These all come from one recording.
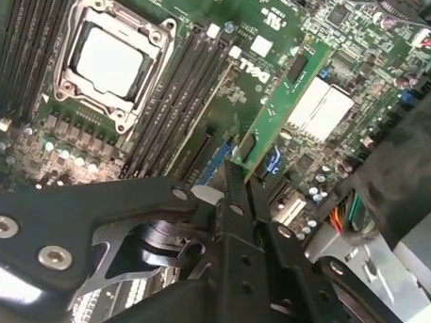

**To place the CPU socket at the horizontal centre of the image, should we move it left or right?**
right

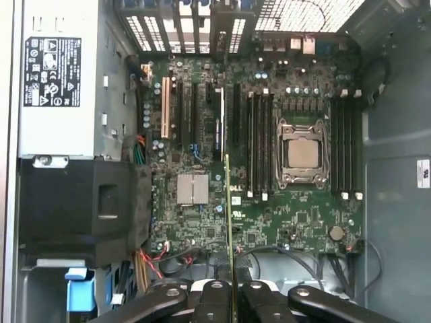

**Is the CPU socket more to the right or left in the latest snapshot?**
right

